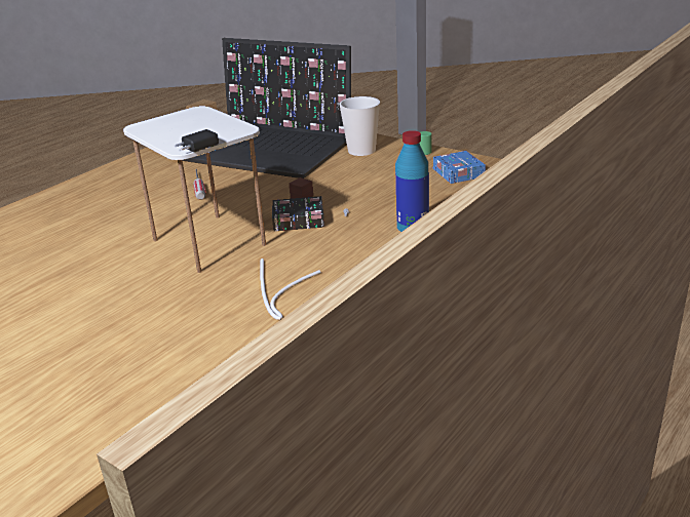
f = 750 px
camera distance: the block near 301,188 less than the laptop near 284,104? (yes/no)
Yes.
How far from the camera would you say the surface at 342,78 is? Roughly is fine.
Somewhere near 1.7 m.
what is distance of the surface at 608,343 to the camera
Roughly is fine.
I'd say 1.1 m.
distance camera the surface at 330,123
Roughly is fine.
About 1.7 m.
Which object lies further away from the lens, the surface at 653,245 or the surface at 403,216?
The surface at 403,216 is further.
